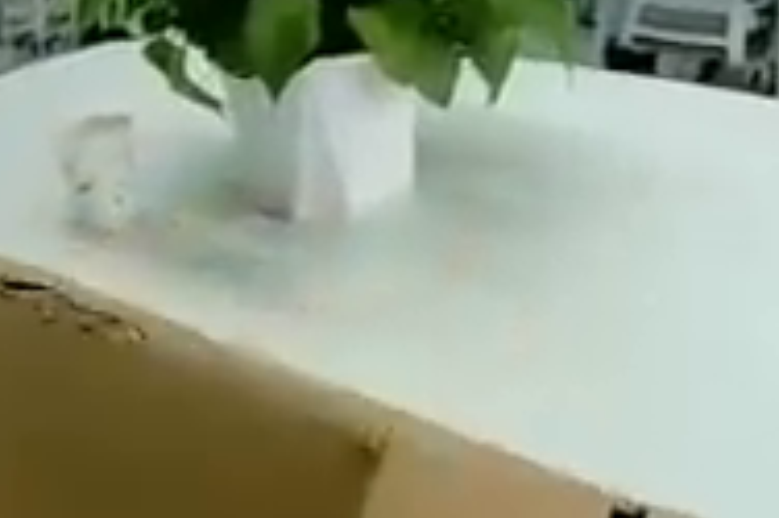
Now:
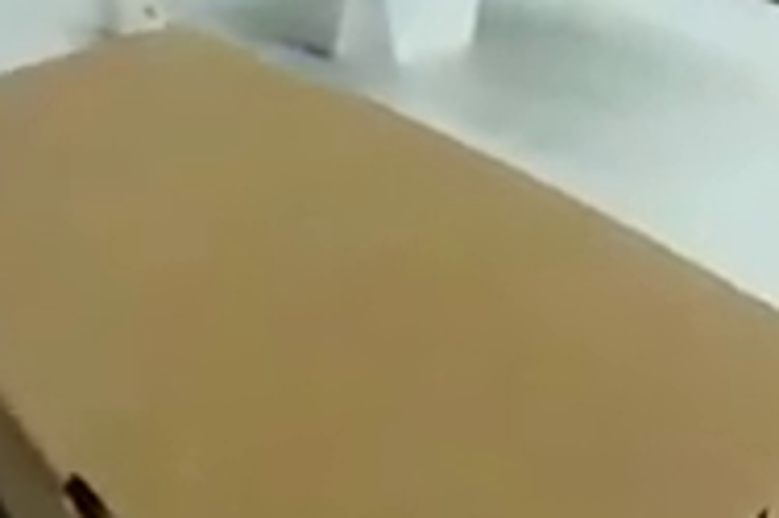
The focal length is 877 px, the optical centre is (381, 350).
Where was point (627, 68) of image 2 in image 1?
[555, 177]
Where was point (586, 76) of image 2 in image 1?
[520, 194]
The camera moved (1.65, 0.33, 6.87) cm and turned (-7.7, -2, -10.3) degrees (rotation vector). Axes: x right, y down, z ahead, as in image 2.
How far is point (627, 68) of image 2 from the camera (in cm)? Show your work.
In image 1: (555, 177)
Lens distortion: too large to triangulate
Depth ≈ 61.2 cm
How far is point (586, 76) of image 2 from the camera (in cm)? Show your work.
In image 1: (520, 194)
Lens distortion: too large to triangulate
Depth ≈ 58.9 cm
